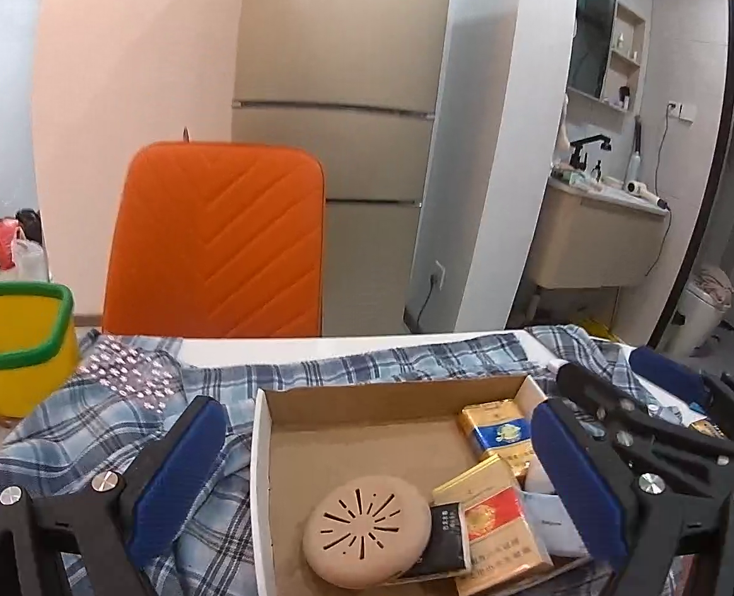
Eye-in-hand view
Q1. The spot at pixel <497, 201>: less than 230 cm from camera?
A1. Yes.

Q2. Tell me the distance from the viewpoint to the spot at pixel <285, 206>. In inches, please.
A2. About 21 in from the camera.

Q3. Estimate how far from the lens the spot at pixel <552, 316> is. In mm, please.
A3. Looks like 2033 mm.

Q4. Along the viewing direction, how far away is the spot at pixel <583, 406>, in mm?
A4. About 159 mm from the camera.

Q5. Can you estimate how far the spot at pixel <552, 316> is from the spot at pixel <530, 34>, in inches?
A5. roughly 61 in

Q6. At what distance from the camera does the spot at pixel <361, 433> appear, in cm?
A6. Looks like 31 cm.

